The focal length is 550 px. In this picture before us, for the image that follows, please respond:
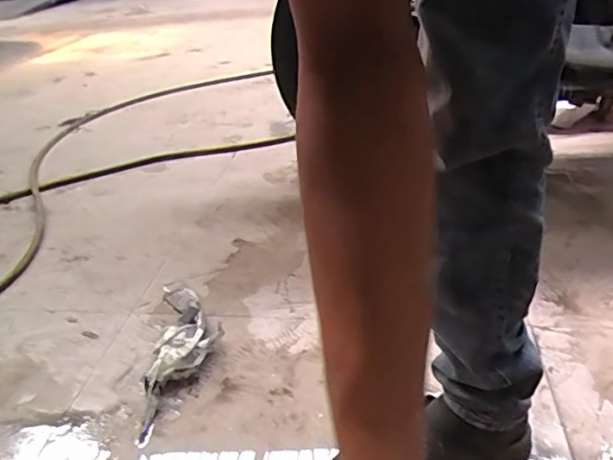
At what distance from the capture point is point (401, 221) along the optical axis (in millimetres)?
284

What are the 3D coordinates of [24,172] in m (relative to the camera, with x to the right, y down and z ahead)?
(-0.935, -0.192, 1.789)

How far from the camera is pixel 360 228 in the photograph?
11.11 inches

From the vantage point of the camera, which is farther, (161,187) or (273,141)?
(273,141)

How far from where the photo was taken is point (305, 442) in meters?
0.652

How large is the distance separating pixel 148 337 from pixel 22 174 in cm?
119.8

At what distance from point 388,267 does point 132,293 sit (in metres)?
0.806

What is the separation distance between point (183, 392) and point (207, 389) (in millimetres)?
33

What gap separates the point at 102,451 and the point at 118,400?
8.8cm

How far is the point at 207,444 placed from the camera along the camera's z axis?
66.5 centimetres

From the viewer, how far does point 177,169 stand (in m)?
1.568

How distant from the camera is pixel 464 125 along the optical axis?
1.321 feet

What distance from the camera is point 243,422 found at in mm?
688

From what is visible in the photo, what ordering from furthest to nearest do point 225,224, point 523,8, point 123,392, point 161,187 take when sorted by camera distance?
point 161,187, point 225,224, point 123,392, point 523,8

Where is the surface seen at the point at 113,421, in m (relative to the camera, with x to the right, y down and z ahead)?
(-0.249, 0.247, 0.709)

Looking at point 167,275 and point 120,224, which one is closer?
point 167,275

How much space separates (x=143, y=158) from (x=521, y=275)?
4.857ft

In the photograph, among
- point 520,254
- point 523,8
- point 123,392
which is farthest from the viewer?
point 123,392

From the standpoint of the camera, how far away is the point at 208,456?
2.125 ft

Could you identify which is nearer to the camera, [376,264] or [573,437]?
[376,264]

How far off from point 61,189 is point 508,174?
4.616 feet

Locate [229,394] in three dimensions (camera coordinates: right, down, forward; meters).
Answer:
(-0.104, 0.222, 0.742)

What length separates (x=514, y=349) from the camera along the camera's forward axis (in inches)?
21.20
